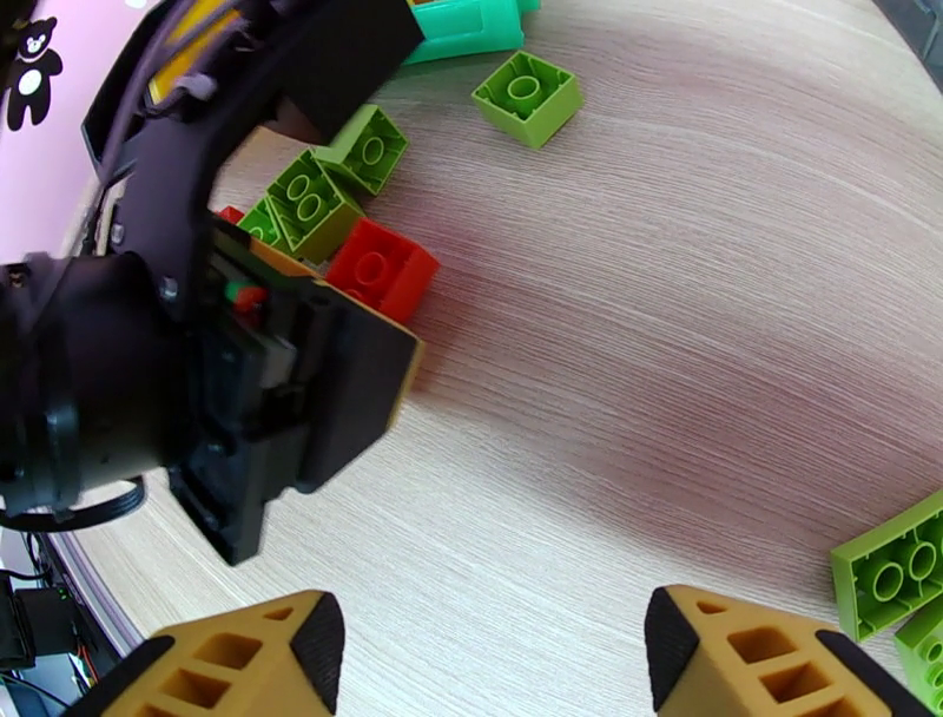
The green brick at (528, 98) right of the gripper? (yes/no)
yes

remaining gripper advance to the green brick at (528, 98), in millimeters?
145 millimeters

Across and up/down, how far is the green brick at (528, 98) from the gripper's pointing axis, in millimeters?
right by 14 millimeters, up by 101 millimeters

